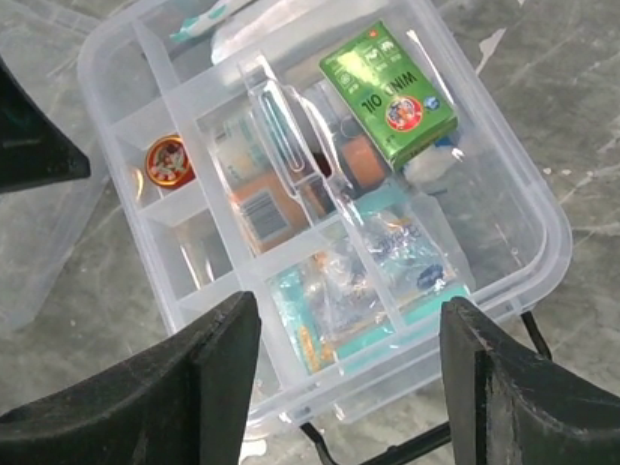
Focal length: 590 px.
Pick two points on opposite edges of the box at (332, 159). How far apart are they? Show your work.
Physical size ~ 15.9 cm
Edges: (149, 274), (472, 72)
Apparent size = sqrt((472 - 149)**2 + (274 - 72)**2) = 381 px
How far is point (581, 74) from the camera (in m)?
0.358
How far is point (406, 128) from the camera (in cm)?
24.0
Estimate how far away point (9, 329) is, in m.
0.407
